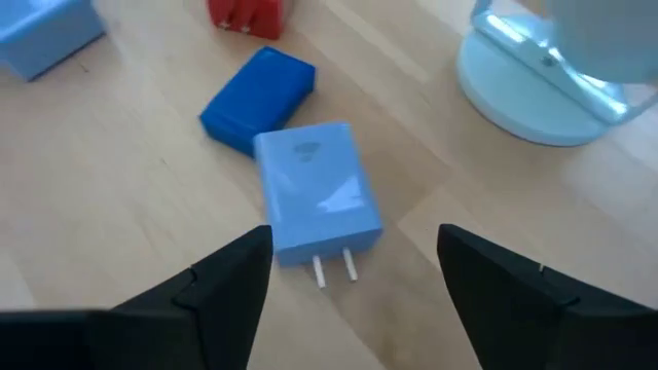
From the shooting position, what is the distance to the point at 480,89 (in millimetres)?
199

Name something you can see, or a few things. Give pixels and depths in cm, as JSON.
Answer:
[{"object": "light blue charger", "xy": [313, 195], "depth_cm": 13.7}, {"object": "blue block", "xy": [257, 93], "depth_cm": 17.4}]

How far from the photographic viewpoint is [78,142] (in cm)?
17.1

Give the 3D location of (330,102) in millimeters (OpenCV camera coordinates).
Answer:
(2, -47, 196)

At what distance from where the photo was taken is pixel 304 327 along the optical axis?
0.453 feet

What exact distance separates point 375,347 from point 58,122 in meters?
0.19

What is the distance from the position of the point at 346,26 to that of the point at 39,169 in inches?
7.71

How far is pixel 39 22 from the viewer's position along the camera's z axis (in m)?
0.17

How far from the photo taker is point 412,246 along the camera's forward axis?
15.8 centimetres

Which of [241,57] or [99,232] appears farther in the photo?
[241,57]

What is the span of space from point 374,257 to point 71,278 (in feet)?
0.43

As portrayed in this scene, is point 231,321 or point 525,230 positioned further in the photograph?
point 525,230

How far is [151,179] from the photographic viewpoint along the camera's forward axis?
164mm

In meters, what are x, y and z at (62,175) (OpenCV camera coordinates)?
(-0.130, -0.004, 0.161)

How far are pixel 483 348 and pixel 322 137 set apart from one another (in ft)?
0.33

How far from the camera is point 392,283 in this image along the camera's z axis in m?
0.15

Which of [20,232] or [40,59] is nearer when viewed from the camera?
[20,232]

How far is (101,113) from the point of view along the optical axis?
18.0 centimetres
